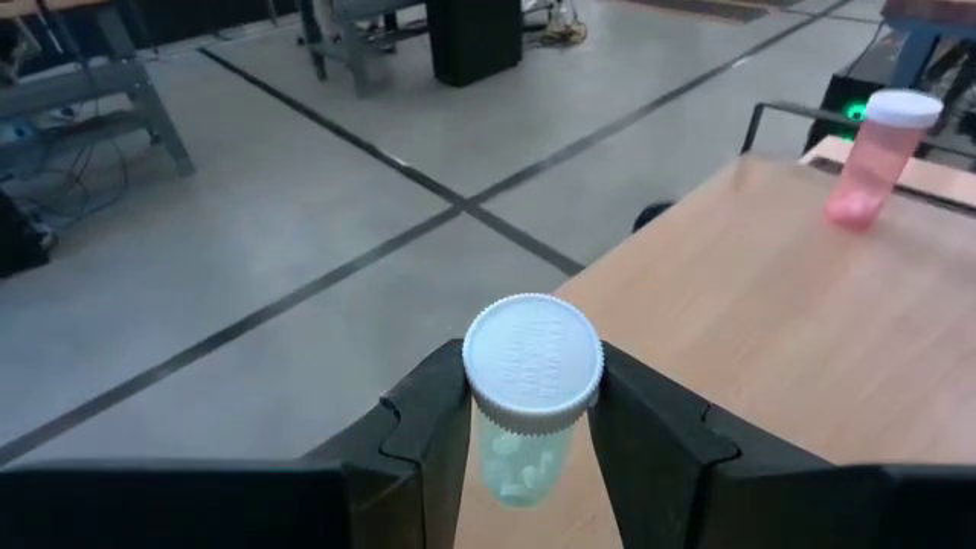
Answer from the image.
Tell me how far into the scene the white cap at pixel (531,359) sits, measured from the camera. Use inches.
3.6 in

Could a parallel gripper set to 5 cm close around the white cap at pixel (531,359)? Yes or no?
Yes

